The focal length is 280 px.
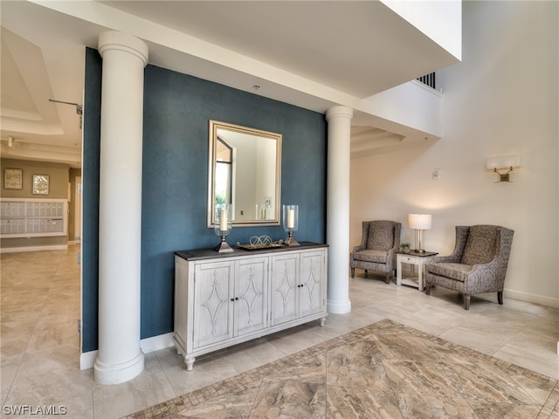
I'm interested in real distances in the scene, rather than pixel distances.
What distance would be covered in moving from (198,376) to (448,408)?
1665 millimetres

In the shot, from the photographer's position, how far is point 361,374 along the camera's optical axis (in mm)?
2070

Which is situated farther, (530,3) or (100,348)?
(530,3)

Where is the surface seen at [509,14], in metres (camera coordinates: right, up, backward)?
(3.30, 2.80, -4.02)

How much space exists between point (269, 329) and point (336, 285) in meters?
1.15

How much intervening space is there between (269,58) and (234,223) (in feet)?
5.28

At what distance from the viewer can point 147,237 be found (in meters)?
2.38

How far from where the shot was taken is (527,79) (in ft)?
12.7

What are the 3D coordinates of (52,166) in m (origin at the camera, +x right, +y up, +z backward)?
(-6.19, 1.18, -7.65)

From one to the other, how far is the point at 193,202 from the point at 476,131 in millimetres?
4425

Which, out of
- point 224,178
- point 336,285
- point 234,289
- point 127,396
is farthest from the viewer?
point 336,285

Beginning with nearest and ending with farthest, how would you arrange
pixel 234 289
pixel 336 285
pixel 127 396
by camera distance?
pixel 127 396
pixel 234 289
pixel 336 285

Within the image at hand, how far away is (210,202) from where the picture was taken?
2.68 meters

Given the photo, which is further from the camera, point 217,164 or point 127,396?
point 217,164

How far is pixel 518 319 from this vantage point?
3.19m

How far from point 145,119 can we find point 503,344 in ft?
12.4

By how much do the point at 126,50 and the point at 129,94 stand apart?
317 millimetres

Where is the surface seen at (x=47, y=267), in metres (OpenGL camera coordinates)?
(-4.58, -1.15, -5.53)

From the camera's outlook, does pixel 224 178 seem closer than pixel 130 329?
No

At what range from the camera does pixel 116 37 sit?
1.97 metres

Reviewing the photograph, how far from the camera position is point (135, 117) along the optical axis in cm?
206

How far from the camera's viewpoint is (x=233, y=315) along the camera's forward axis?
235cm

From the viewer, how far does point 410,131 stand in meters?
4.38
